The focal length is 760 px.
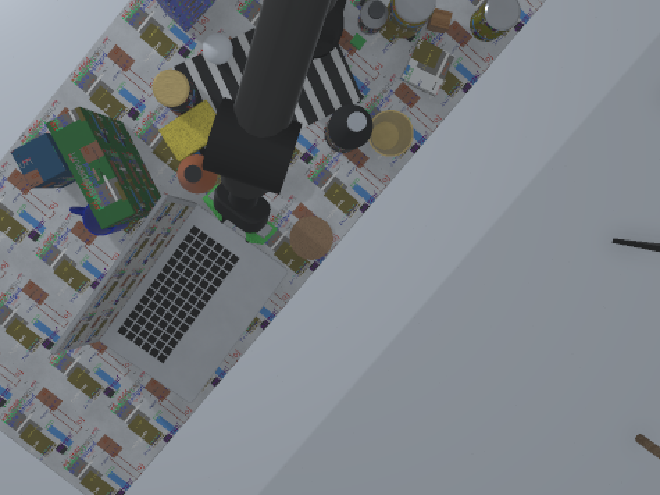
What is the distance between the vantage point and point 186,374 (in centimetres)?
152.0

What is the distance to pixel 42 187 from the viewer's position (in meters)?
1.343

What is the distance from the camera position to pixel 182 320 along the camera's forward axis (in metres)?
1.510

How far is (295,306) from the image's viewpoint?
7.033 ft

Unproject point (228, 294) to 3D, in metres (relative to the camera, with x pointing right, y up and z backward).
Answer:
(-0.203, -0.093, -1.510)

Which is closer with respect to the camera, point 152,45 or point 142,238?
point 142,238

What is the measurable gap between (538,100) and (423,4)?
887 mm

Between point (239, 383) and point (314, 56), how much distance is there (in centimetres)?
104.9

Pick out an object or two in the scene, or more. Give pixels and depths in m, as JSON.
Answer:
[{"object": "cup", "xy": [391, 132], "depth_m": 1.509}, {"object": "jar", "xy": [410, 9], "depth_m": 1.349}, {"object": "box", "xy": [427, 67], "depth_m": 1.476}, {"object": "bottle", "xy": [348, 128], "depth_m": 1.242}]

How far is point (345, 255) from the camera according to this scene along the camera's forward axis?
84.21 inches

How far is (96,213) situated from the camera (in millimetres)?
1184

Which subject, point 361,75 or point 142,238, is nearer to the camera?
point 142,238

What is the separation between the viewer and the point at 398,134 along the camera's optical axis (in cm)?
151.0

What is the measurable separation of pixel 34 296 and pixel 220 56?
0.599 meters

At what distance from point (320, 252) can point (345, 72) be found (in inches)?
13.96

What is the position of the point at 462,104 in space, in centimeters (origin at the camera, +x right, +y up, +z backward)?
(36.6, 39.4, -212.1)

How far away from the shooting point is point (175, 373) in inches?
59.77
